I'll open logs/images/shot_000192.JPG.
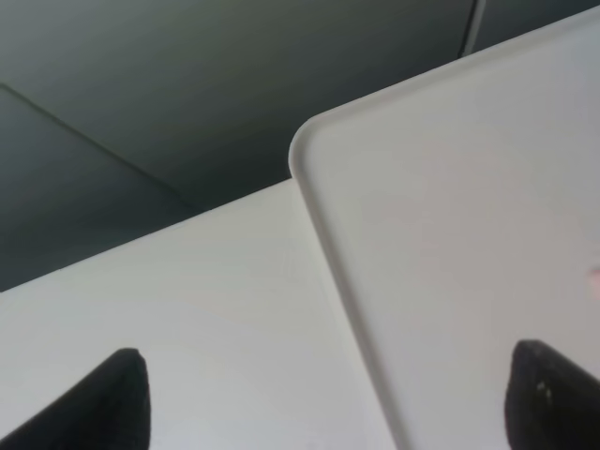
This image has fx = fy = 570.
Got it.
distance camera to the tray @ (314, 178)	0.42m
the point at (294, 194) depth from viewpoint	0.42m
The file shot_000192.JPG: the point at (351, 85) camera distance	0.61m
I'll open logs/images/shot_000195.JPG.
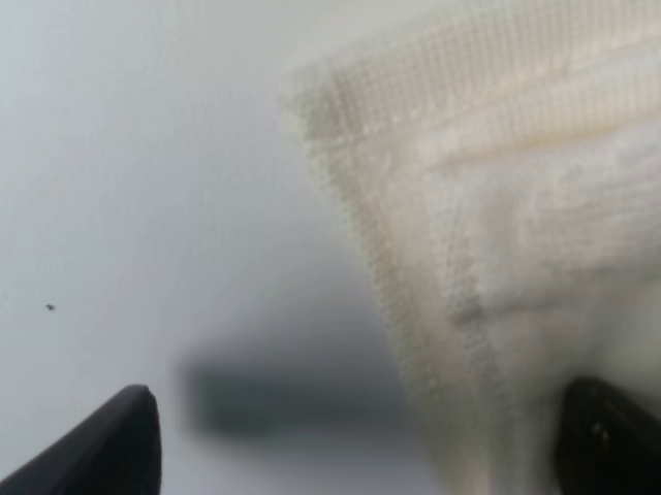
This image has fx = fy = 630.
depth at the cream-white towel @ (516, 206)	0.11m
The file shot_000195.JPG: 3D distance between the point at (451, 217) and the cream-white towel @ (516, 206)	0.01m
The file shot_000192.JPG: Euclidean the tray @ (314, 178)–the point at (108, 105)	0.19m
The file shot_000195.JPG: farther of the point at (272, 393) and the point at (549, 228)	The point at (272, 393)
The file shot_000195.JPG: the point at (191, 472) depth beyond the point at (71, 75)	0.03m
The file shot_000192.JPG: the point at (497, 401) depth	0.38m
